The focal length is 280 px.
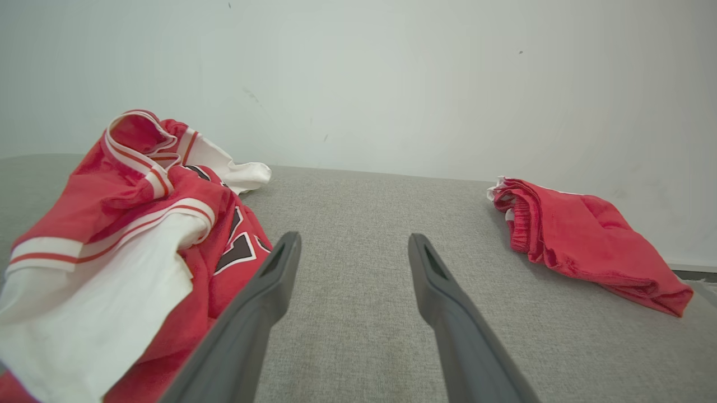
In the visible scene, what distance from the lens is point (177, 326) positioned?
0.143 metres

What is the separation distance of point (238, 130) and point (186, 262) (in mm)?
511

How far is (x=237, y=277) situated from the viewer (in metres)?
0.189

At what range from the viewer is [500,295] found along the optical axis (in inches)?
8.72

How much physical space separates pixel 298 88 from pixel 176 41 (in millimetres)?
258

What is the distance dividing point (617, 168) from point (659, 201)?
169mm

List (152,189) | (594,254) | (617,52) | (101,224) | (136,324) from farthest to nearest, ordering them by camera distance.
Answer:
(617,52) → (594,254) → (152,189) → (101,224) → (136,324)

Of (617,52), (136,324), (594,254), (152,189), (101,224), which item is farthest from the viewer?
(617,52)

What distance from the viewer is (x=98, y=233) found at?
17.8 cm

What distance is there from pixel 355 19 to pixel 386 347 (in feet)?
1.778

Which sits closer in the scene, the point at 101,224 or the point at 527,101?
the point at 101,224

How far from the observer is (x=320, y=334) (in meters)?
0.182

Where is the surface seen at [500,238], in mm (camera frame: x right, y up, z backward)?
(152, -40, -290)

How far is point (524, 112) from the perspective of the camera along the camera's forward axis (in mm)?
563

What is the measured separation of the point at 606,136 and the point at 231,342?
2.569 feet

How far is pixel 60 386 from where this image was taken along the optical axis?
0.373ft

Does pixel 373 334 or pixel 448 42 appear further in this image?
pixel 448 42

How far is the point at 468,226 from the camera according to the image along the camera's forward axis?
1.003ft

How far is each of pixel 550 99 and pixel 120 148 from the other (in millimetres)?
689

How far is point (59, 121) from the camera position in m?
0.642

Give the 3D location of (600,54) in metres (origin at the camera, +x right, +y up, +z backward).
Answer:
(0.466, 0.279, -0.502)

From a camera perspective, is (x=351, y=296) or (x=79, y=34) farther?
(x=79, y=34)

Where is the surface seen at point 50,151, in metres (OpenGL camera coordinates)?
(-0.797, 0.129, -0.683)
